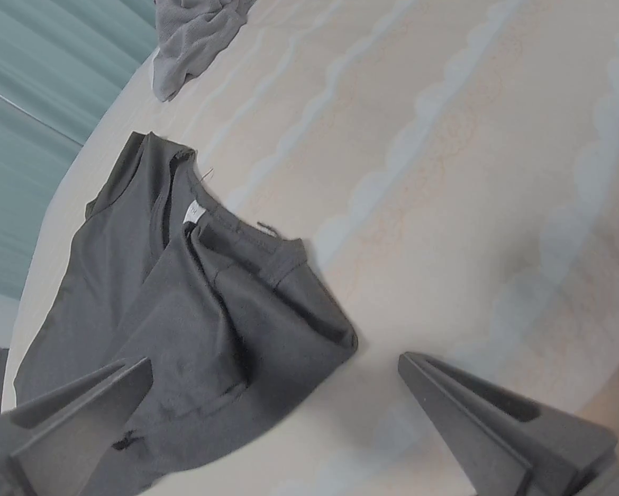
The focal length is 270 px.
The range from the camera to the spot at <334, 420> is 0.099 m.
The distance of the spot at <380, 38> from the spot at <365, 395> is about 0.207 m.
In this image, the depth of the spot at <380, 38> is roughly 0.156 m.
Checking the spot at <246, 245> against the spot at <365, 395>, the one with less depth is the spot at <365, 395>.
